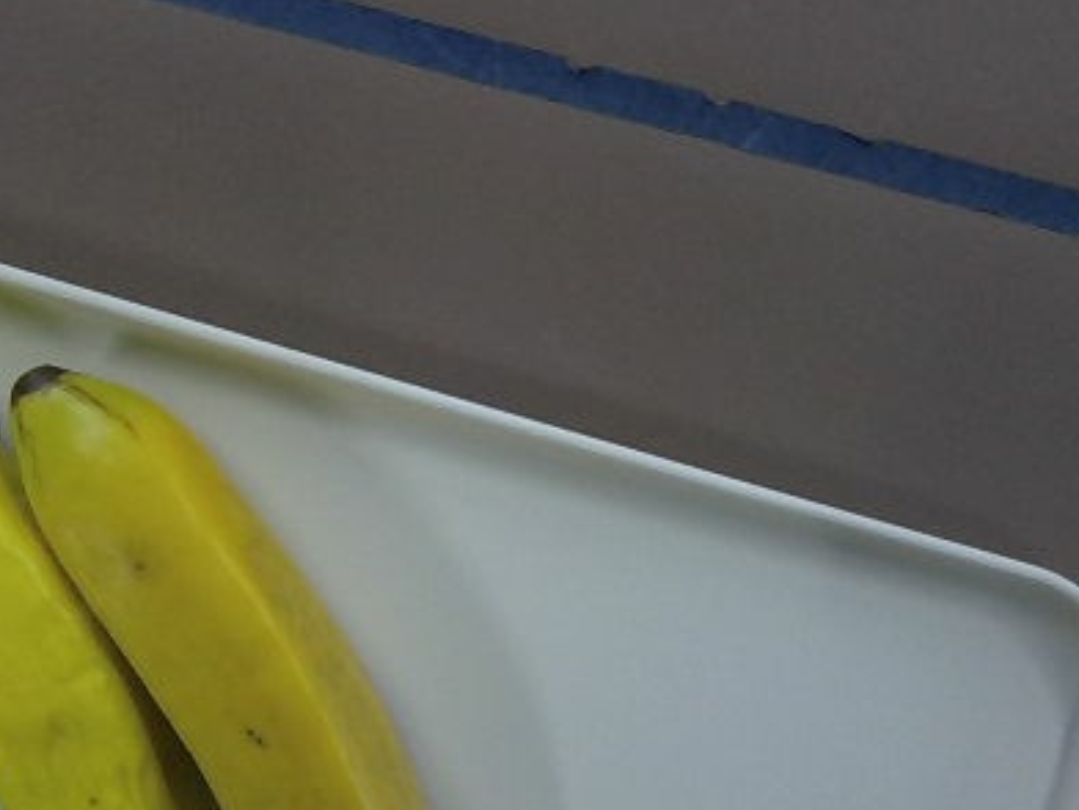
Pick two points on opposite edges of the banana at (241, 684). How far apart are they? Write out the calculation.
Physical size ~ 3.7 cm
Endpoints: (171, 720), (339, 636)
Apparent size = sqrt((339 - 171)**2 + (720 - 636)**2) = 188 px
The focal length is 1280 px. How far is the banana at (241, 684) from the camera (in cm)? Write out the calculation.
Depth = focal length * physical size / apparent size = 1280 * 3.7 / 188 = 25.2 cm
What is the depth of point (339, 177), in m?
0.276
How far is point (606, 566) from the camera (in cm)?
27.7
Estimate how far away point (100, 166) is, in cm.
27.4
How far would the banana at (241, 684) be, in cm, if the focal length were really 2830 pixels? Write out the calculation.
Depth = focal length * physical size / apparent size = 2830 * 3.7 / 188 = 55.7 cm
